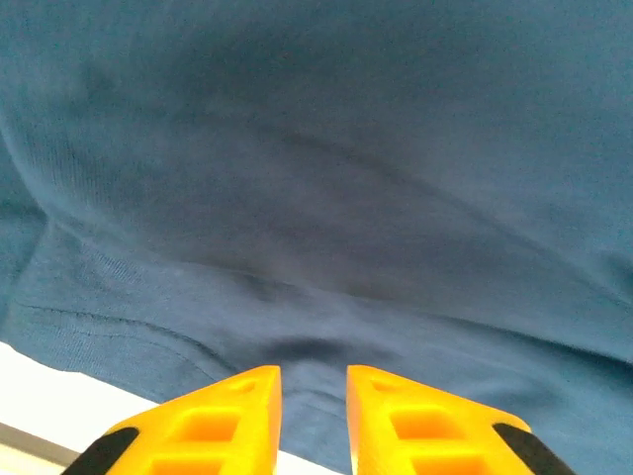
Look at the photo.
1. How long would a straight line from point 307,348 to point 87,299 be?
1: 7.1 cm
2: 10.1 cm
1
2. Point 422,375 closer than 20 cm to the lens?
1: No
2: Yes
2
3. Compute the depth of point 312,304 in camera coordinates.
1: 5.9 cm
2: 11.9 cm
2
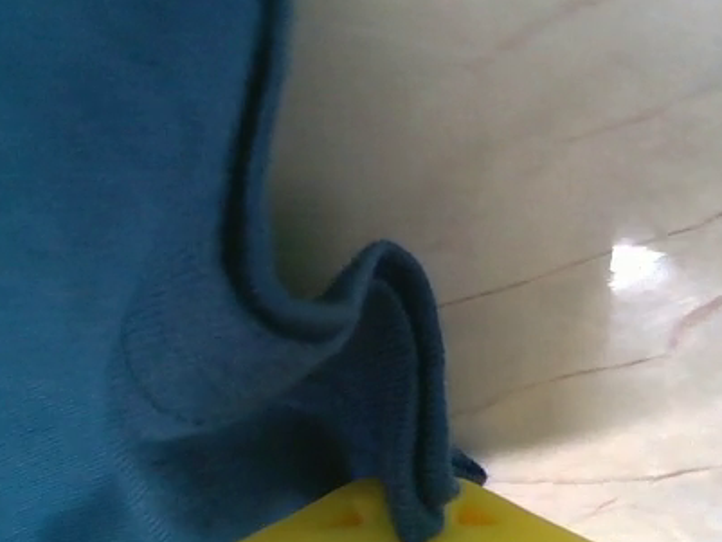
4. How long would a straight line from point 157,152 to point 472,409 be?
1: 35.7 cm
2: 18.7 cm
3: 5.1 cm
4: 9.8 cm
3
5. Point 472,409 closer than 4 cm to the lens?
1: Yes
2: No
2
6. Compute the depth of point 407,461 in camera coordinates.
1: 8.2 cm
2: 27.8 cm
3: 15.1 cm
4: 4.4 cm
1
